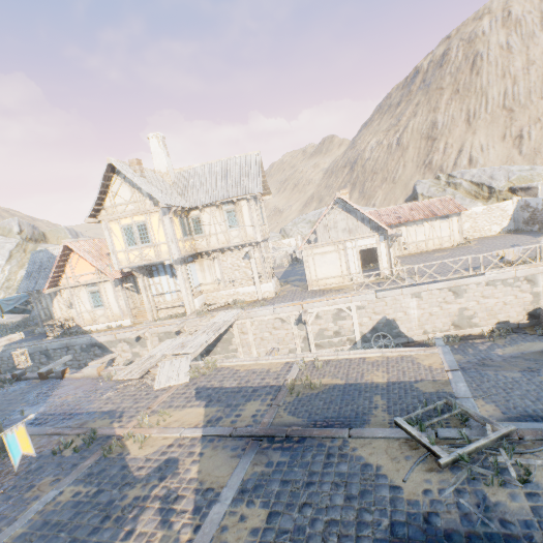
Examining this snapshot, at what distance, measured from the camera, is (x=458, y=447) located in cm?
595

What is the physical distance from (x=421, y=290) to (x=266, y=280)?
33.5 feet

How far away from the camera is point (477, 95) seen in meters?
63.4

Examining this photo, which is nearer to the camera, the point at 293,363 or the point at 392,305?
the point at 293,363

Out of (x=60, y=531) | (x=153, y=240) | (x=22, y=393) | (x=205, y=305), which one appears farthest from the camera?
(x=205, y=305)

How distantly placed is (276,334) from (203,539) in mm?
14813

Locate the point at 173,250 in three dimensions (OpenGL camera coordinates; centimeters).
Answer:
(-579, 118, -2019)

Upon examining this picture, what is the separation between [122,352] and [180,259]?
7082 mm

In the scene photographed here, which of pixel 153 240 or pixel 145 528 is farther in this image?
pixel 153 240

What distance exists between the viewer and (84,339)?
21917 millimetres

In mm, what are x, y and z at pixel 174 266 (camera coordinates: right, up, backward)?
(-6003, 270, -21106)

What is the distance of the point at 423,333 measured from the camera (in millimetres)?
18635

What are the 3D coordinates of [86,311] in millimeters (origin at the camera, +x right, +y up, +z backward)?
(-12886, -2891, -23906)

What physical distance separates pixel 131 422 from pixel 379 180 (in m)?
70.7

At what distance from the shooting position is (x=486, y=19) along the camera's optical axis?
250ft

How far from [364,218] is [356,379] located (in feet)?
46.5

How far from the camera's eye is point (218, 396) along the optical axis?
10.1 meters

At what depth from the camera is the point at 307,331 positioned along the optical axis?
63.6 feet

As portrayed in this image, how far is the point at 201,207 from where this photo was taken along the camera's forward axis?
22223 mm

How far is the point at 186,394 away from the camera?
422 inches

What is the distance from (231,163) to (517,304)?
65.0ft

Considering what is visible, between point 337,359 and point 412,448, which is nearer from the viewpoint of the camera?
point 412,448

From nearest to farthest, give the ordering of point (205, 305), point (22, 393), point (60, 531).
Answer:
1. point (60, 531)
2. point (22, 393)
3. point (205, 305)
